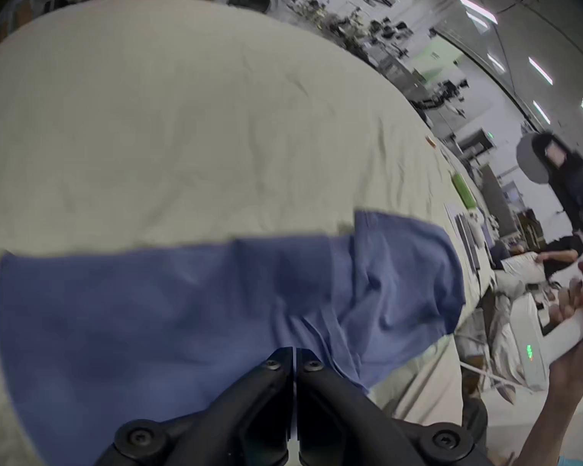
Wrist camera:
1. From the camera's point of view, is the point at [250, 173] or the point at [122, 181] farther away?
The point at [250, 173] is the more distant one.
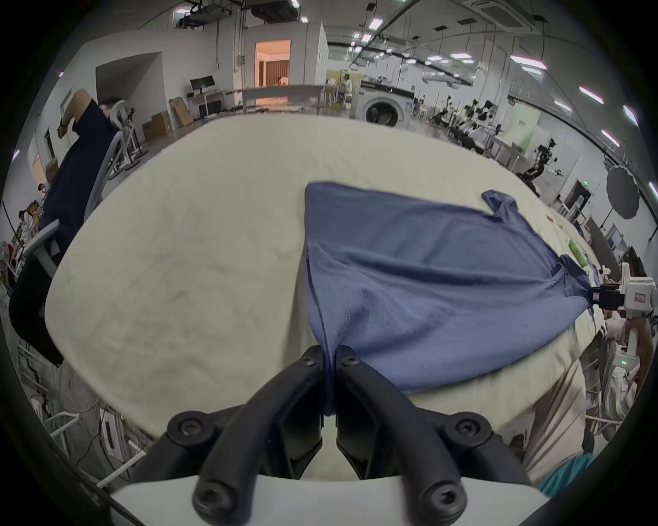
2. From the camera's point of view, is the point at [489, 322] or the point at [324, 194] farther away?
The point at [324, 194] is the more distant one.
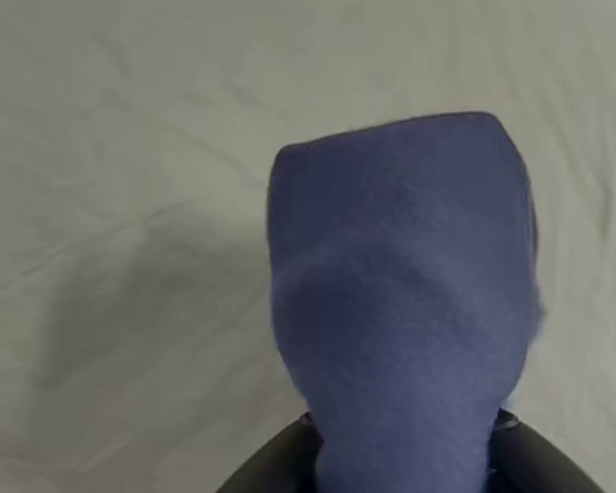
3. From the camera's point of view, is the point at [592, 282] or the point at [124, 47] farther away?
The point at [592, 282] is the more distant one.
